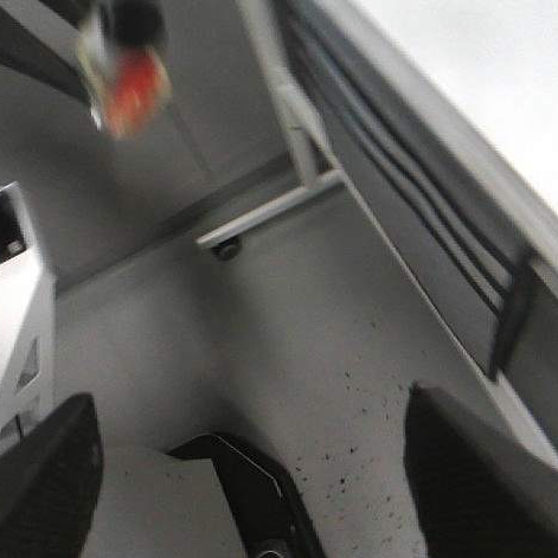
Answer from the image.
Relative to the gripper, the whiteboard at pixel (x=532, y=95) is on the right.
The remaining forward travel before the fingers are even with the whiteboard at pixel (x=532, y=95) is 0.214 m.
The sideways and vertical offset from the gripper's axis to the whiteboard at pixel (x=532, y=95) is 0.146 m to the right and 0.050 m up.
